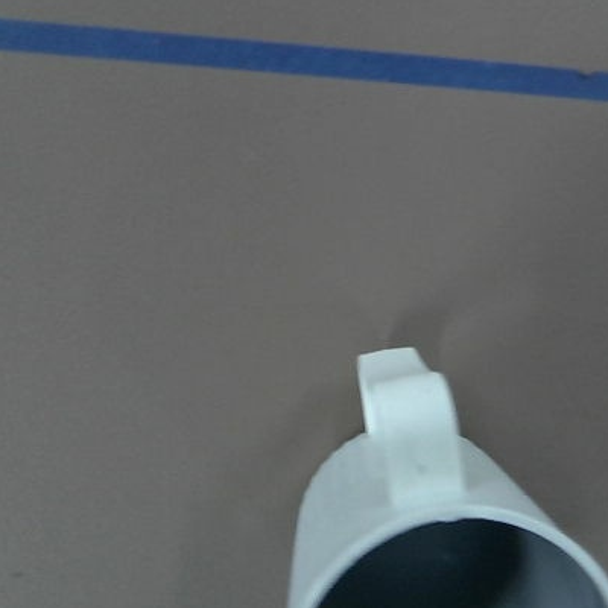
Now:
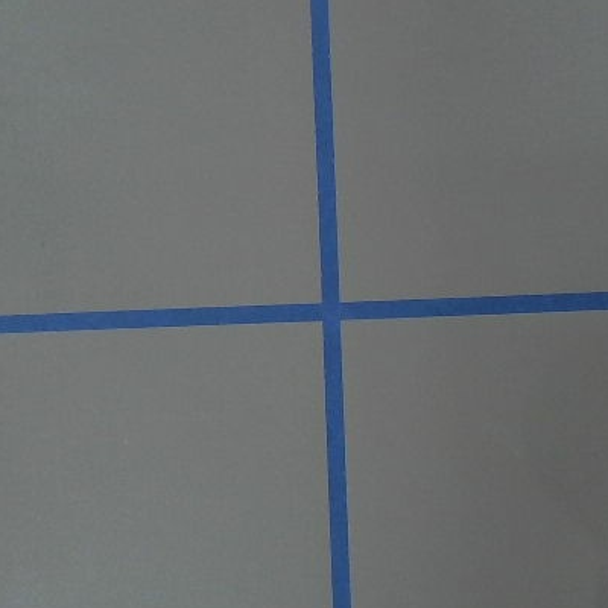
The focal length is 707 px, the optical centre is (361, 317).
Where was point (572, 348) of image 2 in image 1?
[182, 124]
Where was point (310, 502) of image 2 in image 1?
out of view
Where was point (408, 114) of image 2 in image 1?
out of view
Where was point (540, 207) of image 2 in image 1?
out of view
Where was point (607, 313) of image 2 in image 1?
[246, 73]
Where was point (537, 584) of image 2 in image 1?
[88, 493]
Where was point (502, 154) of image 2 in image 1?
out of view
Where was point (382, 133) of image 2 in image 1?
out of view
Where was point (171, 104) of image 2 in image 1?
out of view
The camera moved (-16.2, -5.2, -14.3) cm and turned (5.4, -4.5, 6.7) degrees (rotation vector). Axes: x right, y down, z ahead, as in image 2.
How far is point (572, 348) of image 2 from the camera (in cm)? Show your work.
Match in image 1: (182, 124)
Lens distortion: small
Corrected for the turn = (182, 124) rotated by (-5.4, 4.5, -6.7) degrees = (226, 215)
Shift in x = 226 - 572 = -346 px
Pixels from centre = 226 - 361 = -135 px
Depth = (focal length × move right - pixels from centre × move ahead) / shift = (707 × (-16.2) - (-135) × (-14.3)) / (-346) = (-11453.4 - 1930.5) / (-346) = -13383.9 / (-346) = 38.7 cm
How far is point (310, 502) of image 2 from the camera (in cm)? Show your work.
Match in image 1: out of view, so can't triangulate
Depth by eye ≈ 38.7 cm
